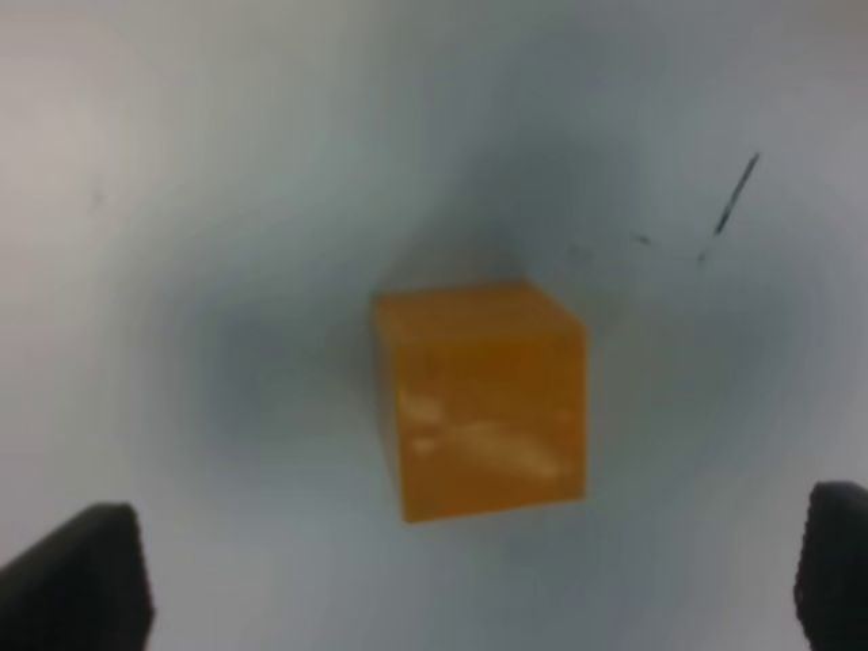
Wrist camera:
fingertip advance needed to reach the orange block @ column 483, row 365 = 1.8 inches
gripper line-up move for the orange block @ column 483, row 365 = right: 0.2 inches, up: 0.3 inches
